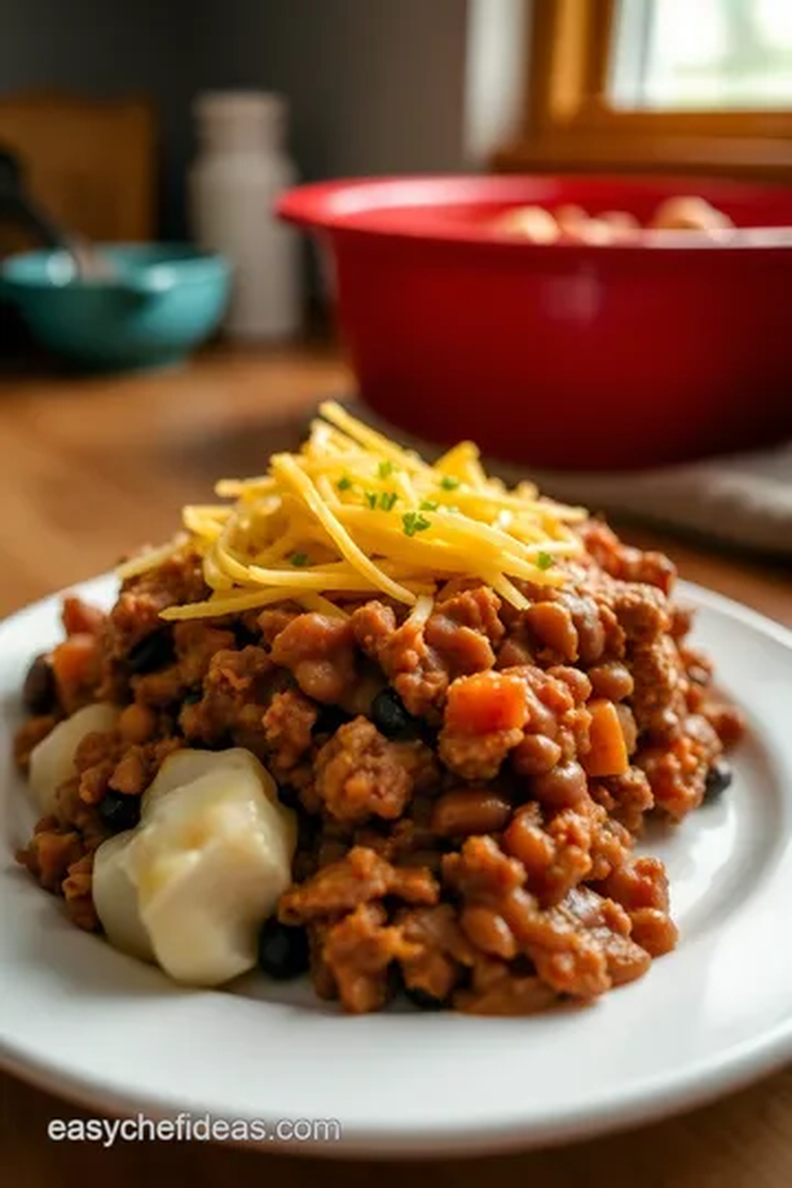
The white salt shaker at (247, 210) lies at roughly one hundred nine centimetres from the camera.
The breadth of the white salt shaker at (247, 210) is about six centimetres.
At full length, the shredded yellow cheese at (366, 526) measures close to eleven centimetres.
The actual length of the white salt shaker at (247, 210) is close to thirteen centimetres.
The longest visible dimension of the ground meat mixture at (419, 766) is sixteen centimetres.
